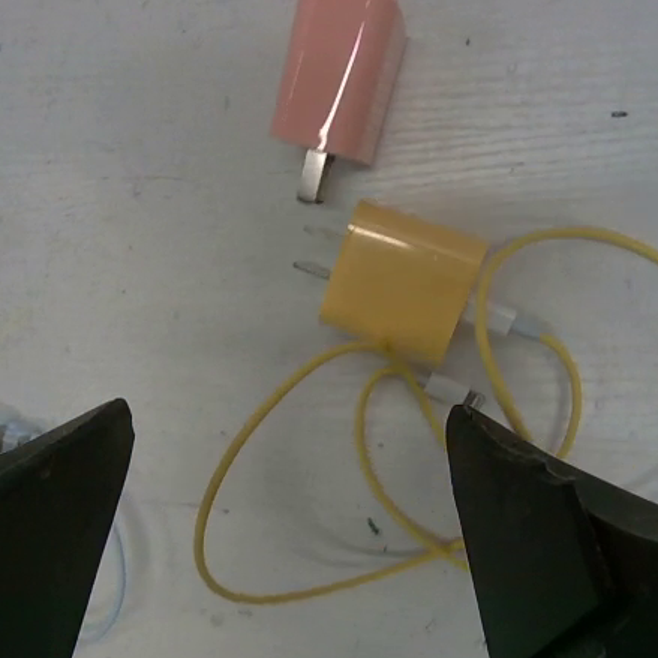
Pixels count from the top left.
Looking at the image, is the pink plug located at (342, 78) to the left or to the right of the gripper's fingertips? Answer in JSON.

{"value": "right"}

To drag the pink plug located at (342, 78) across to the yellow plug located at (405, 282), does it go up or down in the image? Answer in JSON.

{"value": "down"}

Does the yellow plug located at (405, 282) appear to the left of the jaws? Answer in JSON.

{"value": false}

